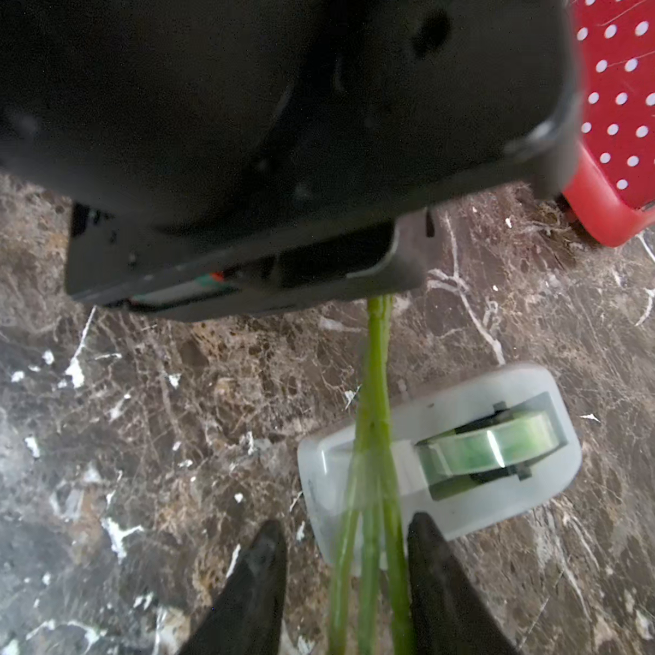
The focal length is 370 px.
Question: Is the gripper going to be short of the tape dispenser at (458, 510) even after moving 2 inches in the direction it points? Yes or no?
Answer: no

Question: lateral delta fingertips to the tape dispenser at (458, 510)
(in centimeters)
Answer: 4.4 centimeters to the right

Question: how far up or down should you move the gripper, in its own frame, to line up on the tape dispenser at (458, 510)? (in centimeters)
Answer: 3.9 centimeters down

